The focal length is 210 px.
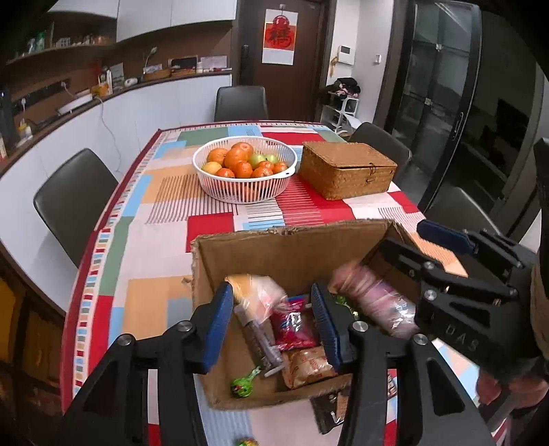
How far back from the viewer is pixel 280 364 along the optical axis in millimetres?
219

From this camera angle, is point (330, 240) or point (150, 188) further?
point (150, 188)

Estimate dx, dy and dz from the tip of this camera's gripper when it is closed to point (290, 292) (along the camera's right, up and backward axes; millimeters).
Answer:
(25, -47, -156)

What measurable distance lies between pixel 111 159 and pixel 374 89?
2.222 m

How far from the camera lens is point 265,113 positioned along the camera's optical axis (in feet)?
4.550

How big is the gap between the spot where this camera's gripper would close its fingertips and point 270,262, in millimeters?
99

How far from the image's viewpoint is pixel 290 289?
280 millimetres

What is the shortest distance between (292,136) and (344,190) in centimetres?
45.9

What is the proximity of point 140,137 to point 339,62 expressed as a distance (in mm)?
2105

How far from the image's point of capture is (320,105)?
193.8 cm

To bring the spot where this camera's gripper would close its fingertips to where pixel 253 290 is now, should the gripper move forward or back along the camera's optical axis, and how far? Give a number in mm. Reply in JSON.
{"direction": "forward", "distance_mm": 101}

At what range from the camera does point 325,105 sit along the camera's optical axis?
190.4 centimetres

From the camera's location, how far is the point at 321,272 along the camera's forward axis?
26.8 centimetres

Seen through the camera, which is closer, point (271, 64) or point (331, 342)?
point (331, 342)

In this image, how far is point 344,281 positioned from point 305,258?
0.075m

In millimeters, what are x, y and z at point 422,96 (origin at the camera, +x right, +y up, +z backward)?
(1150, 1050, -1039)

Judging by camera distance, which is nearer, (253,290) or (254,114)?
(253,290)

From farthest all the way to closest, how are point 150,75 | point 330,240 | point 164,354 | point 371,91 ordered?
point 371,91, point 150,75, point 330,240, point 164,354

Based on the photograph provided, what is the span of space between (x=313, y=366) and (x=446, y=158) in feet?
5.053

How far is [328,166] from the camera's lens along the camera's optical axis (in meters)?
0.460

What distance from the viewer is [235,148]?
51.6 cm

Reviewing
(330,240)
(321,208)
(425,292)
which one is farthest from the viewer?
(321,208)

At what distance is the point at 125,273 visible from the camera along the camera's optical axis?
309 mm

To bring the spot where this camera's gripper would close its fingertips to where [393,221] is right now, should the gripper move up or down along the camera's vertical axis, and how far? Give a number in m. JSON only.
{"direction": "up", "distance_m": 0.050}

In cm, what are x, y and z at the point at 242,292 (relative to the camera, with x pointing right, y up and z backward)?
(-3.3, -6.6, -22.8)

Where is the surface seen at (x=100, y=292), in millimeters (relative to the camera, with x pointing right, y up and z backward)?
(-306, -104, -272)

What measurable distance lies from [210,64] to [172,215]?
179.1 cm
